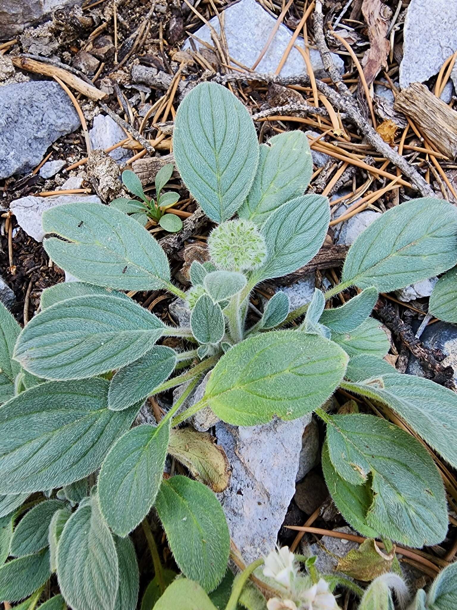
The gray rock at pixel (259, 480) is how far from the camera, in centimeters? Close to 20.5 centimeters.
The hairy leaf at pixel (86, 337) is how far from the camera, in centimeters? Close to 19.0 centimeters.
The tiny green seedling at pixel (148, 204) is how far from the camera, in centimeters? Close to 24.9 centimeters.
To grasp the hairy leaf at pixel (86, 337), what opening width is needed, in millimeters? Somewhere near 24 millimeters.
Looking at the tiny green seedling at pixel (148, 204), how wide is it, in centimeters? My estimate is 2.6 centimeters.
